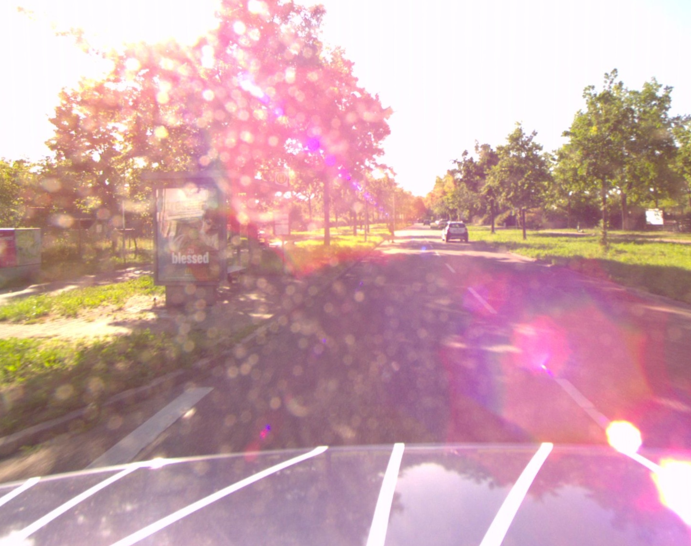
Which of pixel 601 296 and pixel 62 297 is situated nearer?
pixel 601 296

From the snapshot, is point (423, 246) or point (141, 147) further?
point (423, 246)

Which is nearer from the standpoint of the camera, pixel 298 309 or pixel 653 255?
pixel 298 309

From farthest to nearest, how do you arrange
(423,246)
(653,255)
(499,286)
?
(423,246), (653,255), (499,286)

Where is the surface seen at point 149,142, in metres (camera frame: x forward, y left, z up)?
(12.31, 5.20, 3.57)

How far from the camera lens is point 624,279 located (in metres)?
10.5

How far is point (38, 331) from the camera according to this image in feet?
24.7

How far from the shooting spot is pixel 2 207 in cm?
1862

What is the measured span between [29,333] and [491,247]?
880 inches

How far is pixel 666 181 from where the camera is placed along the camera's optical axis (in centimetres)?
2955

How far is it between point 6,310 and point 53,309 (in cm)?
67

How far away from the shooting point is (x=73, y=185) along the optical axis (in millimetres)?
22105

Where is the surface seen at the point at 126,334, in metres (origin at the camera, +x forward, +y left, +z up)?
(7.25, 3.22, -0.88)

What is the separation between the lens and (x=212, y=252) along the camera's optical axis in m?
8.34

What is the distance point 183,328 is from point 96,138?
24392mm

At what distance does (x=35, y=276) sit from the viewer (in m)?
13.3

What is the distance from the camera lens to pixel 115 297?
10.1 metres

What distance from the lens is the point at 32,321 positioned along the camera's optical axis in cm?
786

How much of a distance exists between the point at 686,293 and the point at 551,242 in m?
17.0

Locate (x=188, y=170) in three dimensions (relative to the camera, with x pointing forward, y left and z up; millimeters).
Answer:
(14486, 4888, 3352)

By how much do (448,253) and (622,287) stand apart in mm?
11448

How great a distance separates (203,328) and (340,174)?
1790 centimetres

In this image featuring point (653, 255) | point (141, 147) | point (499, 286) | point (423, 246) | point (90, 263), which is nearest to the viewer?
point (499, 286)
